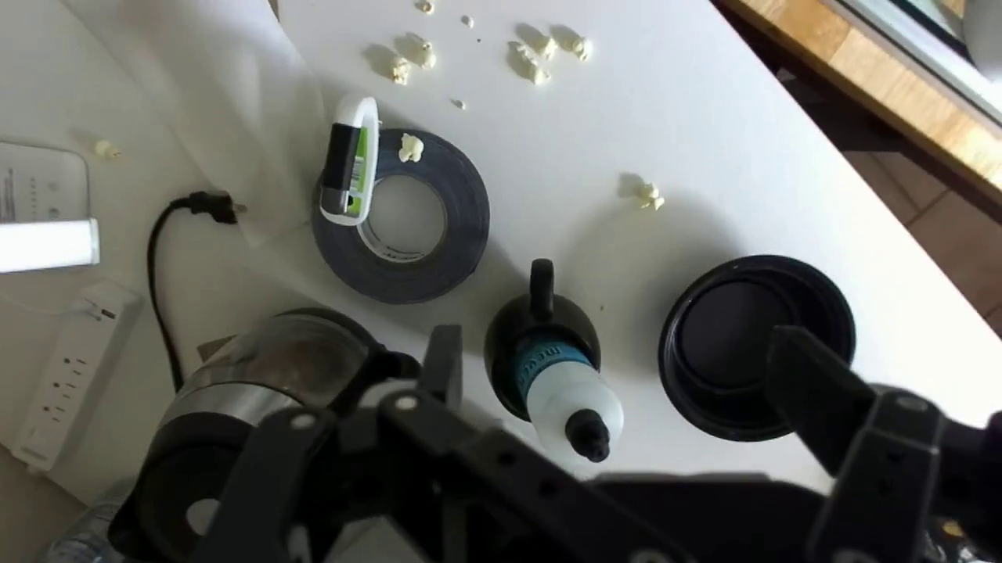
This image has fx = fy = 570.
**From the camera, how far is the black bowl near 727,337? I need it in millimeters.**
571mm

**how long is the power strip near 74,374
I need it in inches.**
8.2in

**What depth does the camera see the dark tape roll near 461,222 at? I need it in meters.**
0.500m

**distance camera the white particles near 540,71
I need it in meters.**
0.509m

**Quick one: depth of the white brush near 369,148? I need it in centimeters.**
45.0cm

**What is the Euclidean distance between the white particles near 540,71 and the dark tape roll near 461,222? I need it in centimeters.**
15.2cm

